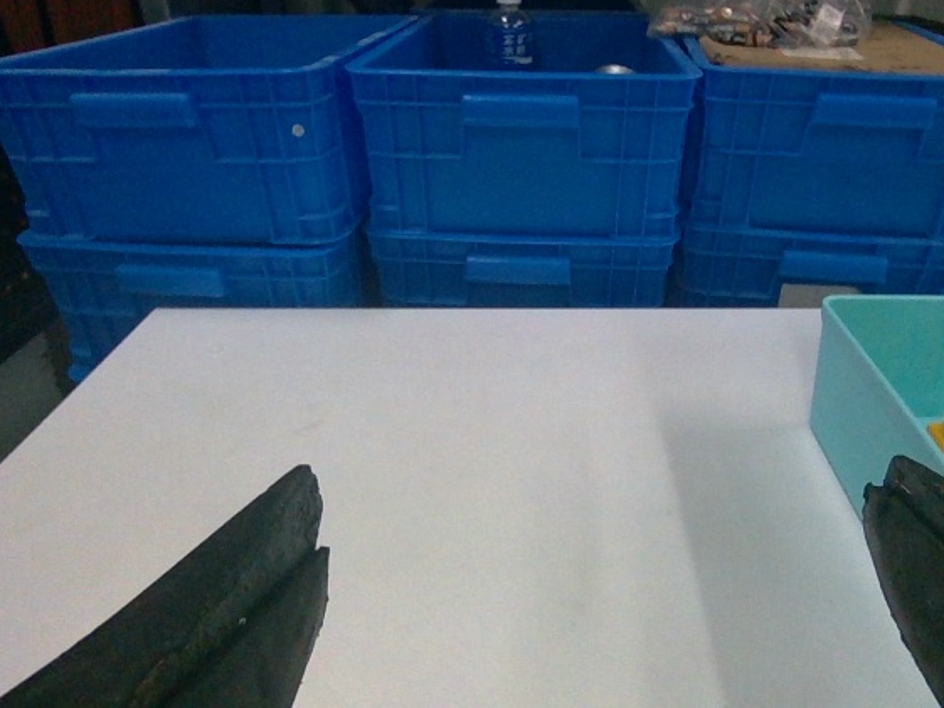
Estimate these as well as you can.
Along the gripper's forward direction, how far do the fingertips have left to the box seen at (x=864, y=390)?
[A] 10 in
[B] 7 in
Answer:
A
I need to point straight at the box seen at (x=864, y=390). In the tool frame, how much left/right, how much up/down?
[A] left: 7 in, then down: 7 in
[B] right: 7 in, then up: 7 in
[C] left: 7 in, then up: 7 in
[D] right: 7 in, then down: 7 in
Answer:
D
